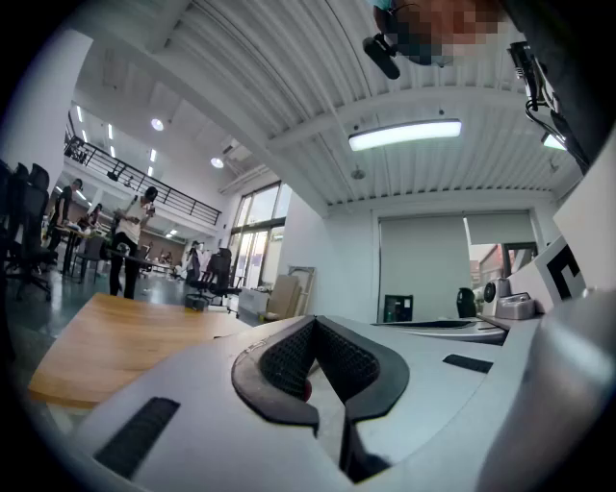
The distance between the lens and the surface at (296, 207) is 3.89 m.
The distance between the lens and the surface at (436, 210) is 2.18 m.
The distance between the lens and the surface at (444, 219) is 2.22 m.
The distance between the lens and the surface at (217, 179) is 5.72 m.
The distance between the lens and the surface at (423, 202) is 2.29 m.
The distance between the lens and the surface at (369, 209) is 2.83 m.
